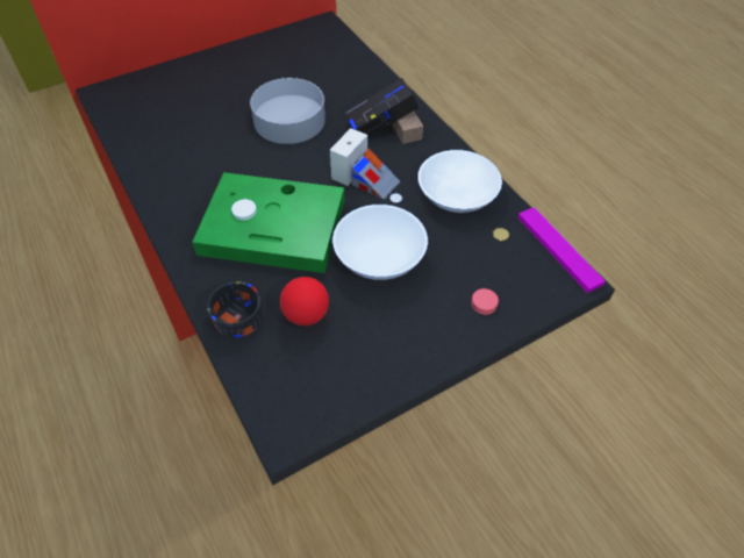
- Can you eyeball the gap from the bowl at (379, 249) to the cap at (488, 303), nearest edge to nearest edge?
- 3.6 inches.
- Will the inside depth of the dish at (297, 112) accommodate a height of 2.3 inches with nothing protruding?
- No.
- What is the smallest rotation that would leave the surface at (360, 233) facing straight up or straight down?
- 45 deg.
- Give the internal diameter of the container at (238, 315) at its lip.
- 2.6 inches.
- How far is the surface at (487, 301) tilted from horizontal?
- 1 deg.
